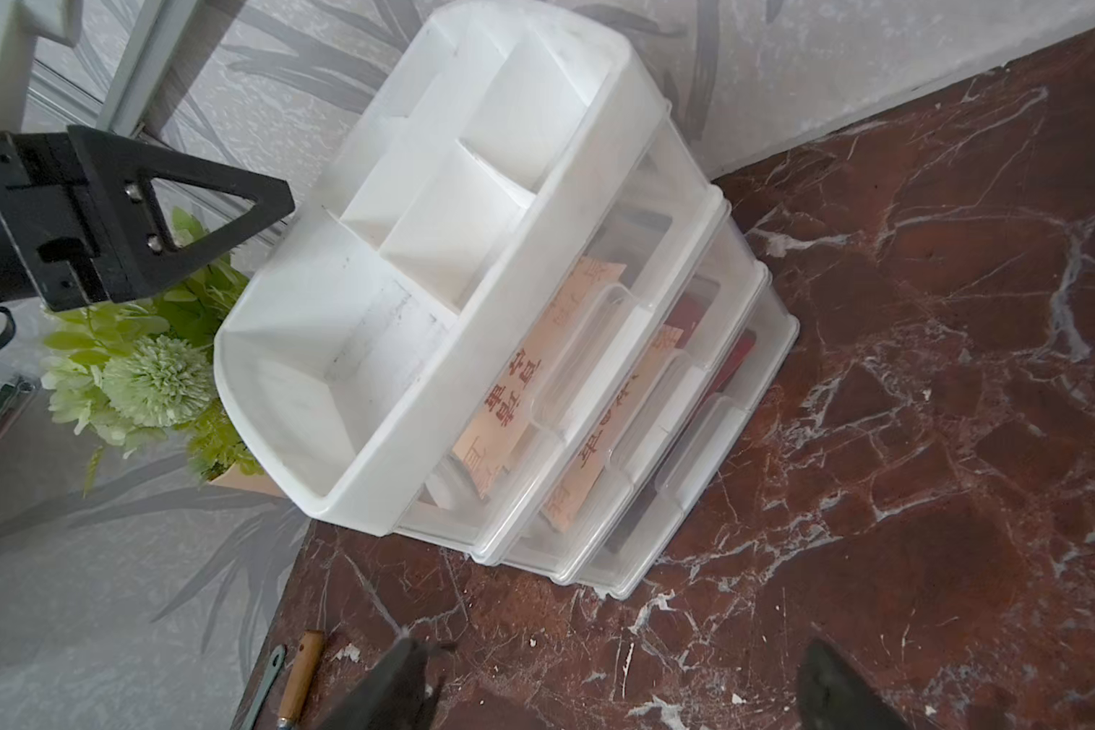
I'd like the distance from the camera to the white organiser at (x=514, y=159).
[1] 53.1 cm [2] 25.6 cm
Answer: 2
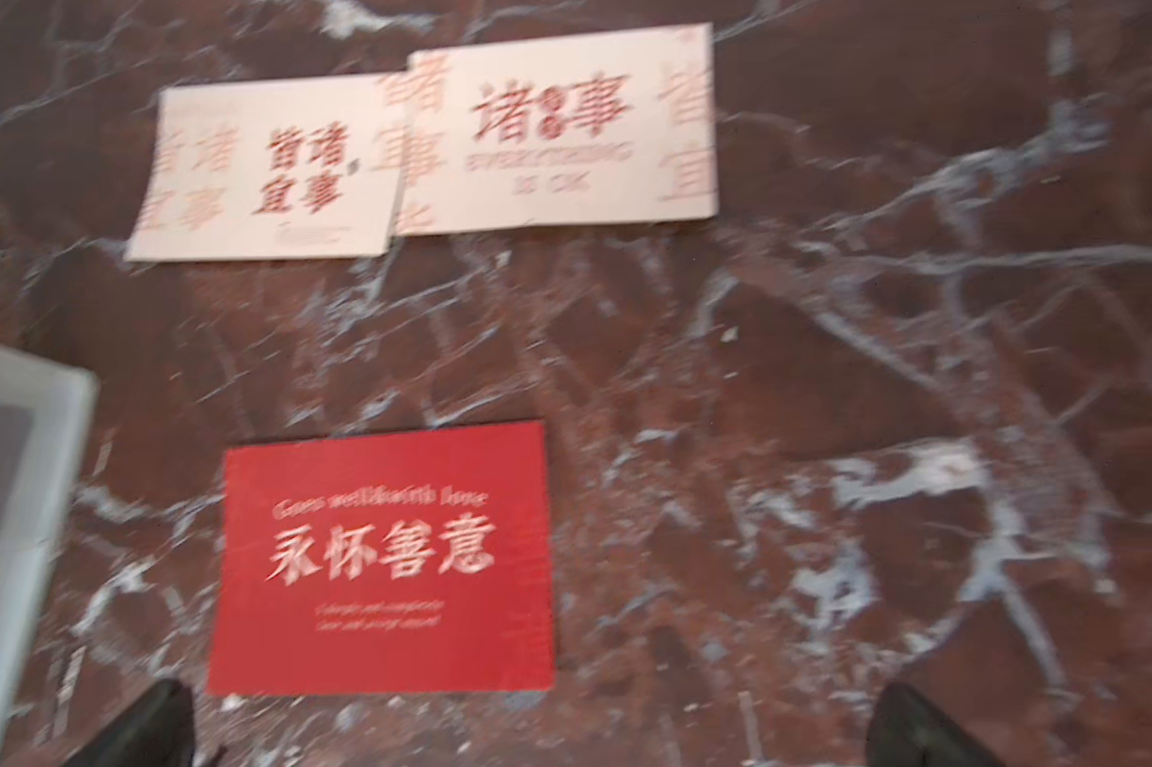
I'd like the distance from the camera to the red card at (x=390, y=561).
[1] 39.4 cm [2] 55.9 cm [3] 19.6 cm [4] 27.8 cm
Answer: 4
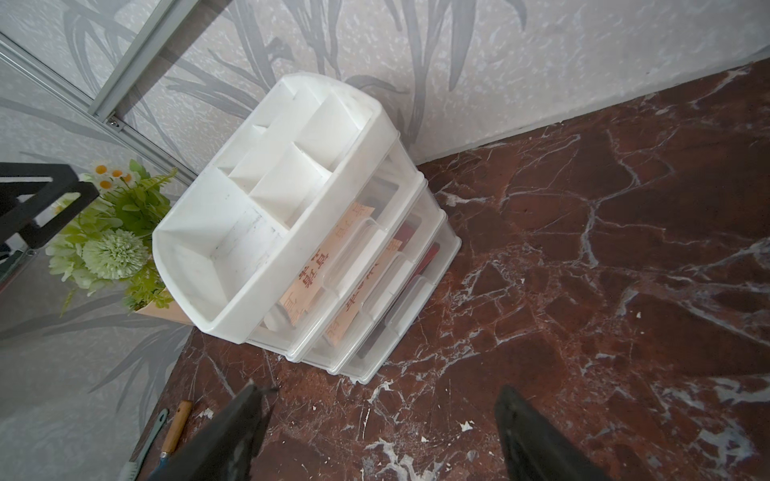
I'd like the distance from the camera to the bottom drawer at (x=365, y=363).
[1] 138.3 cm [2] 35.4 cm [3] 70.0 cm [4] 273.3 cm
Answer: 2
